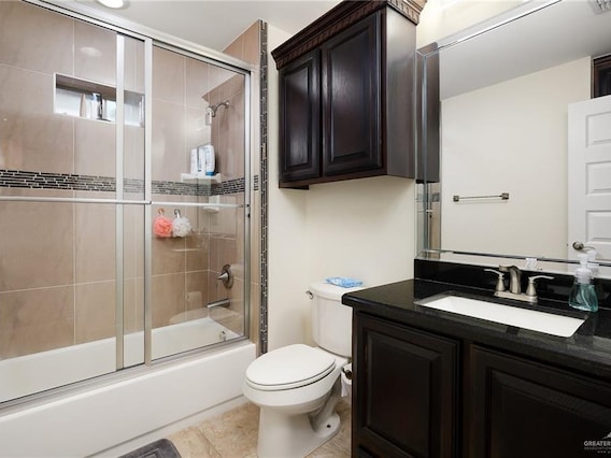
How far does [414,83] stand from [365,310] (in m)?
1.15

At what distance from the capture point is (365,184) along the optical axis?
6.08 feet

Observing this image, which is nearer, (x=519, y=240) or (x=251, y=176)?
(x=519, y=240)

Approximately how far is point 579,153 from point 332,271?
1.36 meters

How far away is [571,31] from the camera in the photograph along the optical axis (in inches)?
46.1

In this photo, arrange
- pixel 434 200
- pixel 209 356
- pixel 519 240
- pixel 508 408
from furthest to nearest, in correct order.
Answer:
pixel 209 356 > pixel 434 200 > pixel 519 240 > pixel 508 408

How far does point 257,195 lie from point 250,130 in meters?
0.45

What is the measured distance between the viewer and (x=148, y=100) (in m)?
1.79

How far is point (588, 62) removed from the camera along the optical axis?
1.12m

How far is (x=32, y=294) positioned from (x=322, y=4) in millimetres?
2479

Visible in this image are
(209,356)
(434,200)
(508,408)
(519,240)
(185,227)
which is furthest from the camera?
(185,227)

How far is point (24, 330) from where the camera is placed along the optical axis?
6.18 ft

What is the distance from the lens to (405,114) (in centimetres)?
152

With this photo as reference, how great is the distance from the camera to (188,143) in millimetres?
2318

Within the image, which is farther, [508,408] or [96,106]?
[96,106]

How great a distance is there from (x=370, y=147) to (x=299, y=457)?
1.53 m

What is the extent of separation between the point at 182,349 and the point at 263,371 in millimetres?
694

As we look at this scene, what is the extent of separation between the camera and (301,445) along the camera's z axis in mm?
1536

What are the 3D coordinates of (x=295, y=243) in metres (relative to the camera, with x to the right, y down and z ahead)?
(-0.07, 0.10, 2.19)

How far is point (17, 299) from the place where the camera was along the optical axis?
186cm

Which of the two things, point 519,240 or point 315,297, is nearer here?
point 519,240

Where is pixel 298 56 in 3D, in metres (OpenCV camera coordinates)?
(-0.04, -1.03, 1.86)

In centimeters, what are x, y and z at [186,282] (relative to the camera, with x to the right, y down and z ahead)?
(-89, 40, 231)
